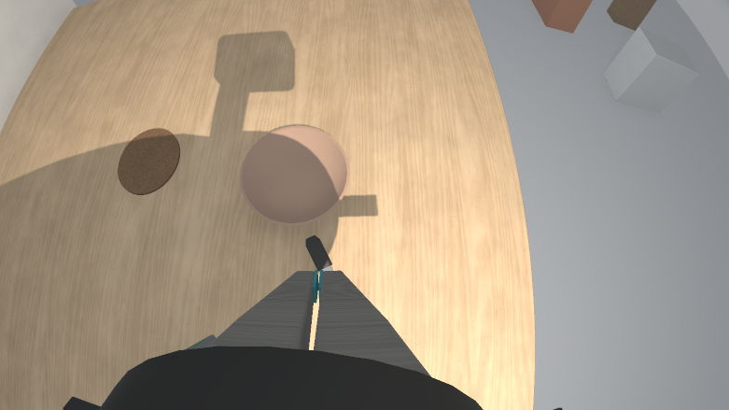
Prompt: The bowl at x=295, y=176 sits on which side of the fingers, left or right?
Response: left

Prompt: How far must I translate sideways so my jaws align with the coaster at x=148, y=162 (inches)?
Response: 9.4 inches left

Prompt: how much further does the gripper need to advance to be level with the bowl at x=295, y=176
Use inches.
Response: 9.6 inches

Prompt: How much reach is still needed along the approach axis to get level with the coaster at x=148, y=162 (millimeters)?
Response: 258 millimeters

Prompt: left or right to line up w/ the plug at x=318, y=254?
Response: left

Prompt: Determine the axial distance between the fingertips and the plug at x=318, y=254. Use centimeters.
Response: 18.6 centimeters

